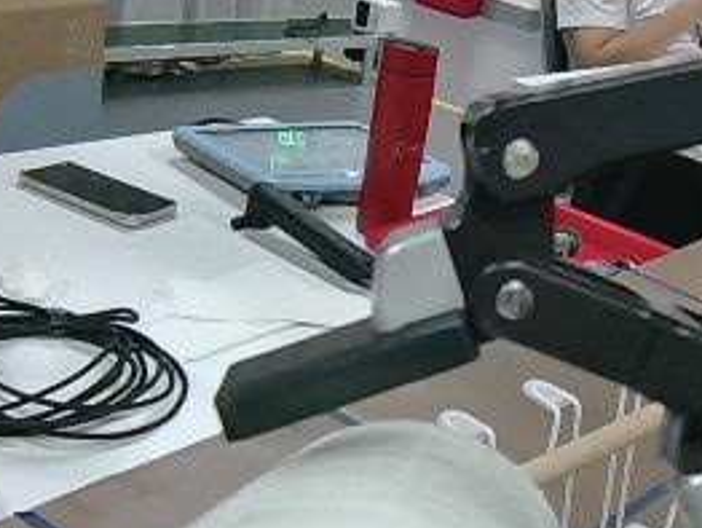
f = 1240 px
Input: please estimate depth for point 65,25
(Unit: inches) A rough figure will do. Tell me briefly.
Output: 127 in, roughly.
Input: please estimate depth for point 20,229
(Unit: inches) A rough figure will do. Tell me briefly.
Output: 51 in, roughly.
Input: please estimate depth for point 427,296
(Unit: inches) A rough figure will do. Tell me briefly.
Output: 7 in, roughly.
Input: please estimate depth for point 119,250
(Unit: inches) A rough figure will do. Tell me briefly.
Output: 51 in, roughly.
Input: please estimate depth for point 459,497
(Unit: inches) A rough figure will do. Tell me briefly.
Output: 7 in, roughly.
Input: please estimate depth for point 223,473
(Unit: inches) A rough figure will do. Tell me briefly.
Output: 32 in, roughly.
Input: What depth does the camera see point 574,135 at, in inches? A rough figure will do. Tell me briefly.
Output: Looks like 7 in.
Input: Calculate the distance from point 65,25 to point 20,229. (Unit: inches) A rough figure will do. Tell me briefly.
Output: Somewhere around 80 in.
